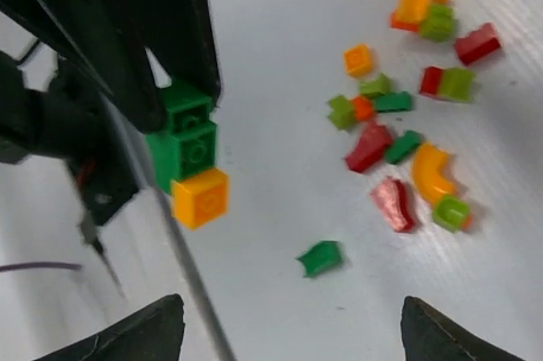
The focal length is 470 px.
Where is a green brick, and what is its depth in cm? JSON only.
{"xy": [187, 137], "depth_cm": 13.9}
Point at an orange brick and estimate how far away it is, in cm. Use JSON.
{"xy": [201, 197], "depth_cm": 14.9}
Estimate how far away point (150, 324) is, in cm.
11.9
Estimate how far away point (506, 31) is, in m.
0.27
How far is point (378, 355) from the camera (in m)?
0.31
